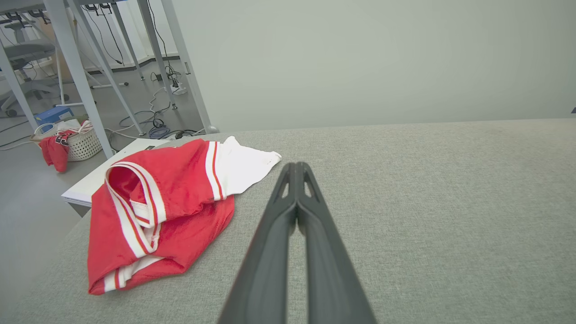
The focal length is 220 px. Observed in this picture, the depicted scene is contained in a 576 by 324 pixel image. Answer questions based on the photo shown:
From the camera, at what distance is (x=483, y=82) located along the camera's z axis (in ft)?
1.88

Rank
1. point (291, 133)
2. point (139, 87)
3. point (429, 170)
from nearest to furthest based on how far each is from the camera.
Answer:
point (429, 170), point (291, 133), point (139, 87)

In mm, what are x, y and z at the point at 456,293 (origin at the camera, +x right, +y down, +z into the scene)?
(154, 126, 190)

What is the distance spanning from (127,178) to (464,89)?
0.78 m

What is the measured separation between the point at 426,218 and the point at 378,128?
22.6cm

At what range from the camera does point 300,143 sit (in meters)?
0.41

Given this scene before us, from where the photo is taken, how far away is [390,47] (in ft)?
1.79

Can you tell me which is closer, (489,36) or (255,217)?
(255,217)

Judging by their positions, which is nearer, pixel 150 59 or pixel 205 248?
pixel 205 248

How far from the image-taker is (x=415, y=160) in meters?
0.33

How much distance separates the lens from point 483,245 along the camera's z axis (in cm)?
21.9

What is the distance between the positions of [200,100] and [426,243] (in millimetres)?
683

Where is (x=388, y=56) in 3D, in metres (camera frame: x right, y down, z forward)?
(0.262, -0.254, 0.557)

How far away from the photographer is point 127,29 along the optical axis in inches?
96.34

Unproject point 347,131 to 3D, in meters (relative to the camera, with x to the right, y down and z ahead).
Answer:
(0.120, -0.046, 0.432)

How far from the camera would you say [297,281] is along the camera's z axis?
0.21m

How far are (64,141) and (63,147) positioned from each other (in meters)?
0.03

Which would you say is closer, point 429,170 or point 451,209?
point 451,209

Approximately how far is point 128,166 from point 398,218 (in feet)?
1.04

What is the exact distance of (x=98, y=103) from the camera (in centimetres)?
180.0

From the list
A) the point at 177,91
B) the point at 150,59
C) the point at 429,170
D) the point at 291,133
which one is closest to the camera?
the point at 429,170

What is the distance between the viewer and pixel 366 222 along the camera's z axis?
0.25 meters

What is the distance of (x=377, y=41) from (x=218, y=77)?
0.44 meters
